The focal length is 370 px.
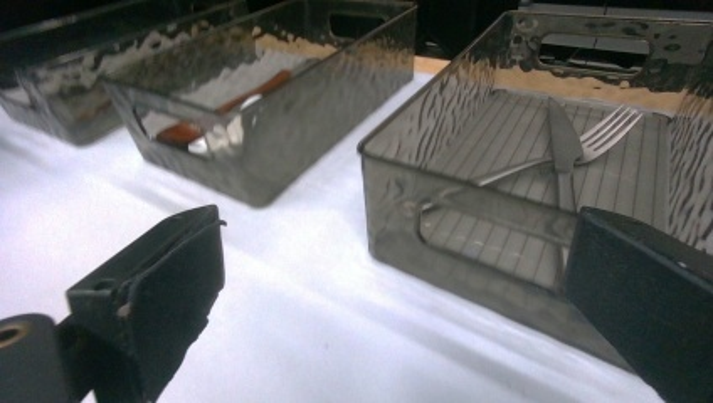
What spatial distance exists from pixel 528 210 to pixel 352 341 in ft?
0.34

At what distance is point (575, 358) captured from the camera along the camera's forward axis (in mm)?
167

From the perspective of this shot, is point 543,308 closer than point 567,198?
Yes

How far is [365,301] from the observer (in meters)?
0.20

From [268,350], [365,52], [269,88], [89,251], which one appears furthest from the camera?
[269,88]

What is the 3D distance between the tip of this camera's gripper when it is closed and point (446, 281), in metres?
0.10

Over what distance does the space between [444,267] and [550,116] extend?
0.21m

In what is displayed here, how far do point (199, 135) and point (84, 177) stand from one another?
102 millimetres

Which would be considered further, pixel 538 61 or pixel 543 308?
pixel 538 61

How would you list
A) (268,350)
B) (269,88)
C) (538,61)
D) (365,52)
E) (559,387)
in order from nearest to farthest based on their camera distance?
(559,387) < (268,350) < (365,52) < (538,61) < (269,88)

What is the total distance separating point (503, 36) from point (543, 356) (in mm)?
284

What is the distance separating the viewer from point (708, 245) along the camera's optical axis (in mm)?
161

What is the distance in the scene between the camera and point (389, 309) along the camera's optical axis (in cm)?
19.4

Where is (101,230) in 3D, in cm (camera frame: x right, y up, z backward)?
(-18.0, -2.1, -25.8)

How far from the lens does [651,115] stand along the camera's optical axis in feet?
1.02

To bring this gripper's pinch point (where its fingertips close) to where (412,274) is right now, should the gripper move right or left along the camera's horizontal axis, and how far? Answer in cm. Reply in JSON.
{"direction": "right", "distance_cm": 2.3}

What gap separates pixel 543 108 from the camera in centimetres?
33.8

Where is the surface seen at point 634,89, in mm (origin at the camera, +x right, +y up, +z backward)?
(239, 96, -311)

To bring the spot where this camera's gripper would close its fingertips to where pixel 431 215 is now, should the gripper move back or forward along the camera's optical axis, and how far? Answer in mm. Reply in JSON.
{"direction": "forward", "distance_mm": 58}

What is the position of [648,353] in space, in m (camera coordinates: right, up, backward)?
(0.054, -0.028, -0.067)

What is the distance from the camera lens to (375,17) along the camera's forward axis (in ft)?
1.32

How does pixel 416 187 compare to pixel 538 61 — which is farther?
pixel 538 61

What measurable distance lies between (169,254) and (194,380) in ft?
0.46

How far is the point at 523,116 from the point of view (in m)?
0.33

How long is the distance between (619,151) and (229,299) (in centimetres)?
29.8

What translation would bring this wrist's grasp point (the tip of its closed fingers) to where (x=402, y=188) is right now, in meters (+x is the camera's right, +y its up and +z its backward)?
(0.013, 0.012, -0.057)

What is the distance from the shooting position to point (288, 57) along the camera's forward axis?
17.49 inches
